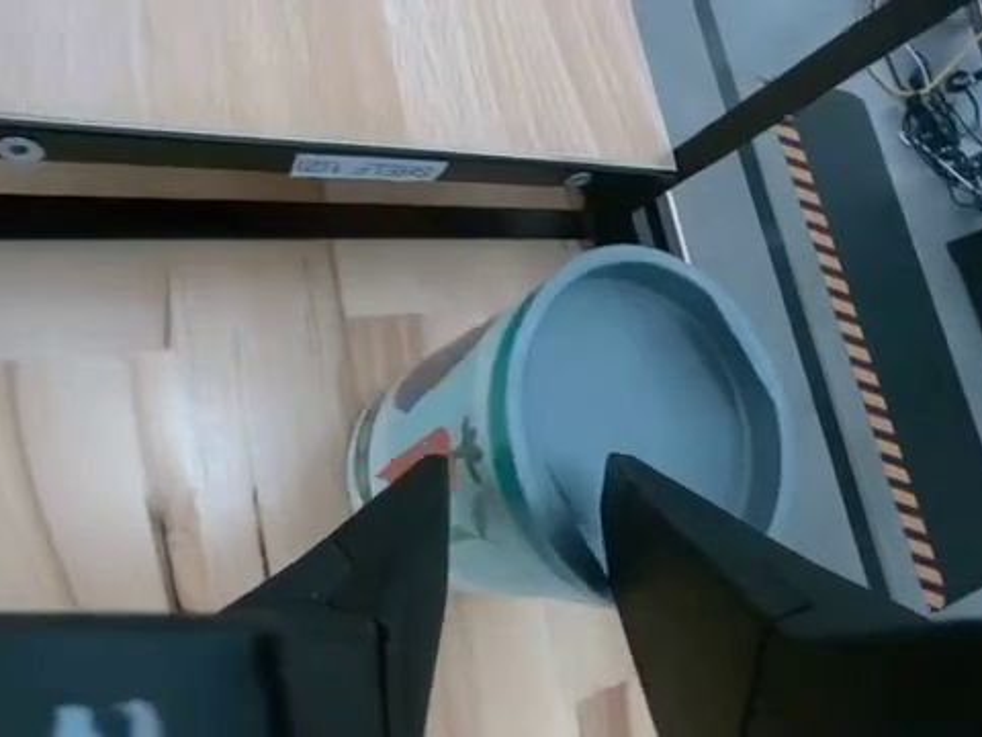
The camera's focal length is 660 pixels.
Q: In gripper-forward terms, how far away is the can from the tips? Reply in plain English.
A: Only counting the approach direction, the can is forward of the fingertip plane by 1.4 cm.
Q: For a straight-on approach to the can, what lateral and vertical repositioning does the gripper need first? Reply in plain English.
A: For the TCP to aim directly at the can, the required in-plane correction is 1.6 cm right and 1.5 cm up.
